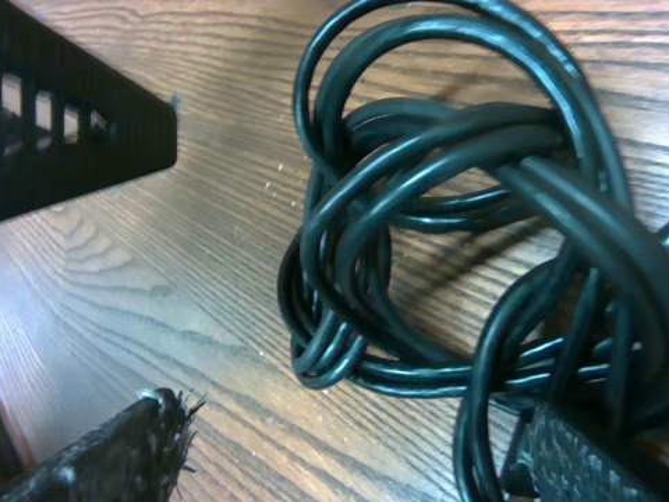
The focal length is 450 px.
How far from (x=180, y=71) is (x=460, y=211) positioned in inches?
8.33

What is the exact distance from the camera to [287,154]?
0.198 m

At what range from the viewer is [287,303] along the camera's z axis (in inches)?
6.10

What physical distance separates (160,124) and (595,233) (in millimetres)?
92

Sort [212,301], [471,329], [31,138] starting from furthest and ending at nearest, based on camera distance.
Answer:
1. [212,301]
2. [471,329]
3. [31,138]

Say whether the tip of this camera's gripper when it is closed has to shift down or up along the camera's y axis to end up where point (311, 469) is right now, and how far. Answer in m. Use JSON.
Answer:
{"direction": "down", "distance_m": 0.047}

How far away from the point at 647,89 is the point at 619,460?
0.304 ft

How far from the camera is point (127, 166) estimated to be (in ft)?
0.324

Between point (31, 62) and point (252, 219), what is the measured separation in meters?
0.129

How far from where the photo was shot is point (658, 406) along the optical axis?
0.279 ft

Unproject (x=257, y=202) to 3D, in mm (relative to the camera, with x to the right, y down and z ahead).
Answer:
(-35, -22, 208)

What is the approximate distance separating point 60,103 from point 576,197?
0.317ft

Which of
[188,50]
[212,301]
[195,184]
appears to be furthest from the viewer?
[188,50]

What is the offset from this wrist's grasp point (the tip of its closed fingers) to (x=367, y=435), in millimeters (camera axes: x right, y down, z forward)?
(6, 29, 60)

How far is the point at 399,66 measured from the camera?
0.162m

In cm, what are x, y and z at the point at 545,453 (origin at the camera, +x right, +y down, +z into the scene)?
(4.1, 4.0, 8.6)

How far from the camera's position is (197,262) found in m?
0.235

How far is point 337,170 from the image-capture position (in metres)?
0.121

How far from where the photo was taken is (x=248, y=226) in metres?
0.210

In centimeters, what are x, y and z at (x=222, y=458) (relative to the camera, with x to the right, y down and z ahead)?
(-5.0, 9.2, 20.5)

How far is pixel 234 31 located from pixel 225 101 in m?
0.037

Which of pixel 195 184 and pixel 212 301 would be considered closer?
pixel 212 301

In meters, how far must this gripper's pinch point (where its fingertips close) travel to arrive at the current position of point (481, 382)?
0.029

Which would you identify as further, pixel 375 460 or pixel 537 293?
pixel 375 460

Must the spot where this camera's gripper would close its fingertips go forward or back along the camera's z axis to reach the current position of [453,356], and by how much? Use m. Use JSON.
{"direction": "forward", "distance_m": 0.030}

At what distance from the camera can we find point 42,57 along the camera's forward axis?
0.275 ft
